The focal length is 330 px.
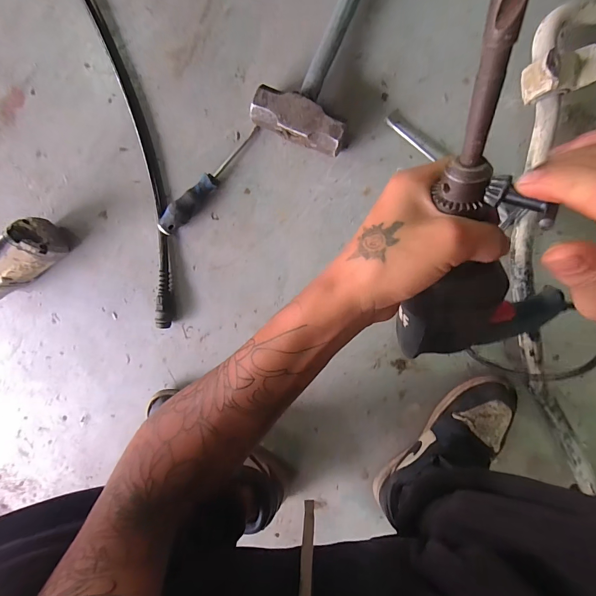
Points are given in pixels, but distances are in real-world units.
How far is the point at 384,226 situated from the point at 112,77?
53.1cm

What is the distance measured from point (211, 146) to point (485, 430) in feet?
1.901

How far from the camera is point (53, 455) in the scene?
60.3 cm

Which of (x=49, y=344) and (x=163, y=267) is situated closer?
(x=163, y=267)

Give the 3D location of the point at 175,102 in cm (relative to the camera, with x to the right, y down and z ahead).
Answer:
(-18.4, -29.4, 49.8)

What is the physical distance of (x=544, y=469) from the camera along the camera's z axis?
1.732ft

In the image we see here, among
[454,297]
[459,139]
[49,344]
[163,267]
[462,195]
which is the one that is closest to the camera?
[462,195]

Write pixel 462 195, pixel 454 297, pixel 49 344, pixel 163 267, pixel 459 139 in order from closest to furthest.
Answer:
pixel 462 195 < pixel 454 297 < pixel 459 139 < pixel 163 267 < pixel 49 344

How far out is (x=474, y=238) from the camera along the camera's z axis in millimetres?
182

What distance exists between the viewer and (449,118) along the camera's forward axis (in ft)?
1.518

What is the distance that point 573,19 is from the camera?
403 millimetres

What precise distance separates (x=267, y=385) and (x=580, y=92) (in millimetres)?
569

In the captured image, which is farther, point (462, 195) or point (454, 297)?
point (454, 297)

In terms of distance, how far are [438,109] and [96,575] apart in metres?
0.590

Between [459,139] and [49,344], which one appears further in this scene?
[49,344]

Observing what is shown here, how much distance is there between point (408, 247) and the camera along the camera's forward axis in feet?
0.607

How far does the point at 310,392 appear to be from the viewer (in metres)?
0.555

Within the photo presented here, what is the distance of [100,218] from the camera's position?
538 millimetres

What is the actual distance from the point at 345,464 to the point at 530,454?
0.295m

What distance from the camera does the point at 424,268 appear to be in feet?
0.607

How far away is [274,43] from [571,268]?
0.508 meters

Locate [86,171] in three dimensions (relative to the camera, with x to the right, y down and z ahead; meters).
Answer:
(-0.333, -0.199, 0.523)

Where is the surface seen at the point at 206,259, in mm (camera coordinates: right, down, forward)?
(-146, -61, 527)
